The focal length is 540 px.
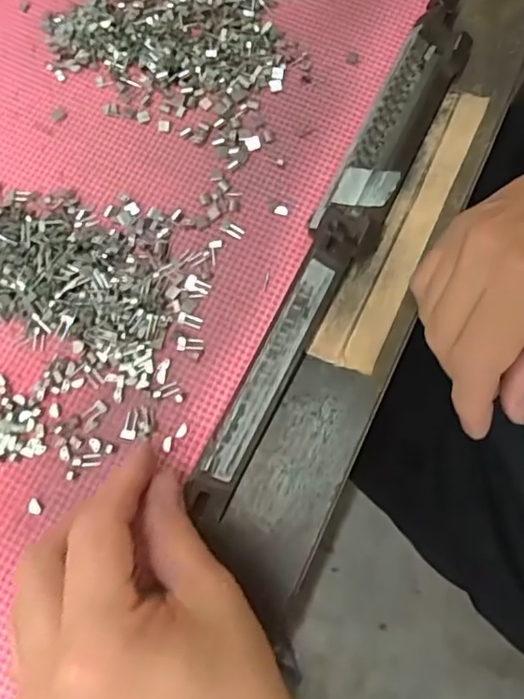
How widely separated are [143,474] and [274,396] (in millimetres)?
69

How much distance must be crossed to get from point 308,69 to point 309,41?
0.02 meters

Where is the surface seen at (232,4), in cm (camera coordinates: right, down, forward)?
(-1.9, -20.7, 29.8)

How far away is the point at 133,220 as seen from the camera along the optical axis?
0.29 meters

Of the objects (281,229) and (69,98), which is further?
(69,98)

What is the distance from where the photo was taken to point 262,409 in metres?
0.27

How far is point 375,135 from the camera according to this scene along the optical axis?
0.27m

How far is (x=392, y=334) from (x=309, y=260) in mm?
60

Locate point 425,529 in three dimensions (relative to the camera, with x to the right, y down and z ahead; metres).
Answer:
(0.131, 0.138, 0.440)

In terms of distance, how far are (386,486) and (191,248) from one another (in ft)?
0.90

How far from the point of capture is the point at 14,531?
0.28 m

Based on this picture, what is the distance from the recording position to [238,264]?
28.2cm

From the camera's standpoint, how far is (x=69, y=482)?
27.8cm

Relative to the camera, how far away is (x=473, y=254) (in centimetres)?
19.6

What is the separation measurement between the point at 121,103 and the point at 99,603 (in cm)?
24.8

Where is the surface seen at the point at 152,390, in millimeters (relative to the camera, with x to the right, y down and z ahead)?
(-51, 17, 277)

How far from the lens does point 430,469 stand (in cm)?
42.1

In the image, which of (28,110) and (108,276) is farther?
(28,110)

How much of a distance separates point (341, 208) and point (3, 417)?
0.19 m

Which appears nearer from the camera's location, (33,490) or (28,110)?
(33,490)

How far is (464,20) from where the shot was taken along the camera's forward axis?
291mm
